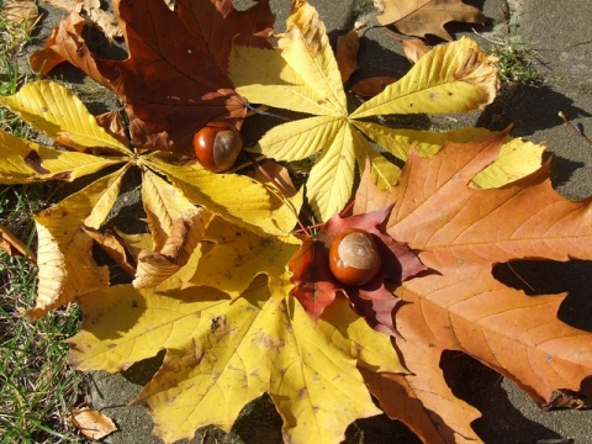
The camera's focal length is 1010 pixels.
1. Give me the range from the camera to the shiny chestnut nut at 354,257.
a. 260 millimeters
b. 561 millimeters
b.
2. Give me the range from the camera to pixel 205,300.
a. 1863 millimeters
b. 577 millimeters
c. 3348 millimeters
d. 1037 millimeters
b.
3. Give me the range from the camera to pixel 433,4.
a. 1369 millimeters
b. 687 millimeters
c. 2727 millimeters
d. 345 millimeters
b.
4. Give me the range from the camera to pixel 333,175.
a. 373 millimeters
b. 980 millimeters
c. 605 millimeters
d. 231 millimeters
c.
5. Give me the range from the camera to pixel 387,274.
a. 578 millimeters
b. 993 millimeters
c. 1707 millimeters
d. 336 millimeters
a.
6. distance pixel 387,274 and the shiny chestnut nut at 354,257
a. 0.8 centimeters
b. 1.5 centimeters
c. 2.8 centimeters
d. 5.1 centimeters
c.
